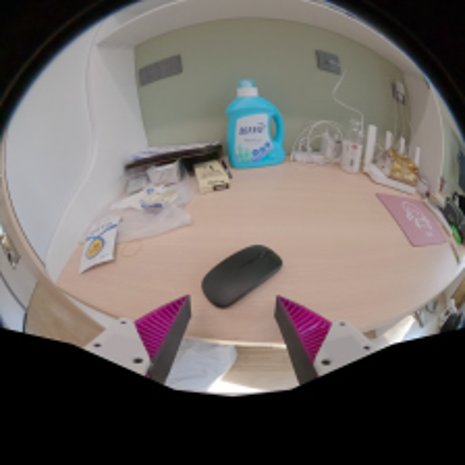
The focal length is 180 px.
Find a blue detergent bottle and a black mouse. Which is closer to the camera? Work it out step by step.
Blue detergent bottle: at (250, 144), depth ≈ 46.8 cm
Black mouse: at (243, 272), depth ≈ 22.1 cm
Depths: 22.1 < 46.8
Closer: black mouse
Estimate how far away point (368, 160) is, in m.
0.43
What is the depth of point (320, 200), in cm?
36.6
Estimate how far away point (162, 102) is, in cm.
49.6
